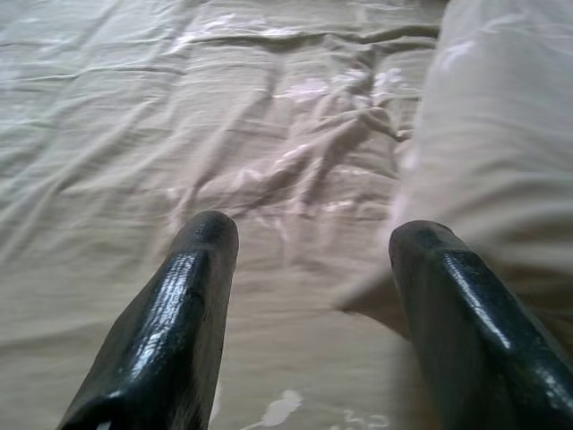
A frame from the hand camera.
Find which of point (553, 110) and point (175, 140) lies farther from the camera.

Point (175, 140).

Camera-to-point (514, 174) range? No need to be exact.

About 26 centimeters.

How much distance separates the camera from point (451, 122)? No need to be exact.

About 32 centimeters.

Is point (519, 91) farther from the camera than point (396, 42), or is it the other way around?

Point (396, 42).

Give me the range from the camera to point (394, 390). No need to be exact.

About 27 centimeters.

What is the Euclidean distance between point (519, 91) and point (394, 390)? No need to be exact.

About 29 centimeters.

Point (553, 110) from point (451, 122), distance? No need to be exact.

About 9 centimeters.

